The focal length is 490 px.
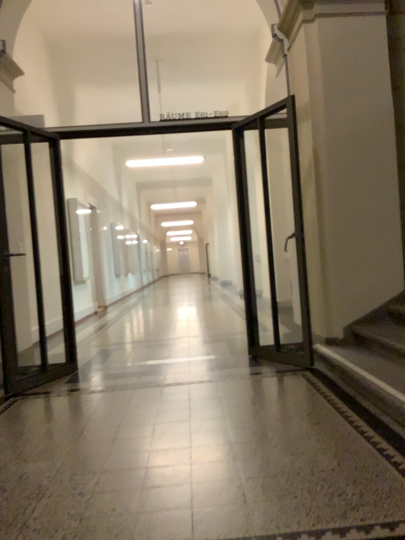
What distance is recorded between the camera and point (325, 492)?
1835mm

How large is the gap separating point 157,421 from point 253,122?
2.69 metres

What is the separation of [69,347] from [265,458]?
239 cm

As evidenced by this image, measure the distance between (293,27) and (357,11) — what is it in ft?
1.74

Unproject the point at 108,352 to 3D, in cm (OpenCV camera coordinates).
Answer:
(-92, 81, 486)

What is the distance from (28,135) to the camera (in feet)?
13.2

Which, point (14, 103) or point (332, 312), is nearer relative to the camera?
point (332, 312)

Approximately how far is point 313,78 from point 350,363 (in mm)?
2343

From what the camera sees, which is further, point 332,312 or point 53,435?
point 332,312

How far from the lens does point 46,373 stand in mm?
4062

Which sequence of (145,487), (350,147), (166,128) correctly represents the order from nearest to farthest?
(145,487), (350,147), (166,128)

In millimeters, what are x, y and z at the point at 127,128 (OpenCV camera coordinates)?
(-694, -1304, 4566)

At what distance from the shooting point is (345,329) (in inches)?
159

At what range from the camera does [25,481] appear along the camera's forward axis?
2.16 metres

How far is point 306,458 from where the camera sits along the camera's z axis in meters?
2.15

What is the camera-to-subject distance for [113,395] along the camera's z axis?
11.2 ft

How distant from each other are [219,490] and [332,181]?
278 cm

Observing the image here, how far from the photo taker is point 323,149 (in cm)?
398

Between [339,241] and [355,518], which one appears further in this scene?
[339,241]

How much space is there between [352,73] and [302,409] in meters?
2.72

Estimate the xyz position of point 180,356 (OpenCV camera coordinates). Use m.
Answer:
(-0.20, 0.78, 4.46)

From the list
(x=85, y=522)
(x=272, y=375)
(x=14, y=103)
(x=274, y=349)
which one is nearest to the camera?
(x=85, y=522)

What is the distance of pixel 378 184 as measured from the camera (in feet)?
13.0
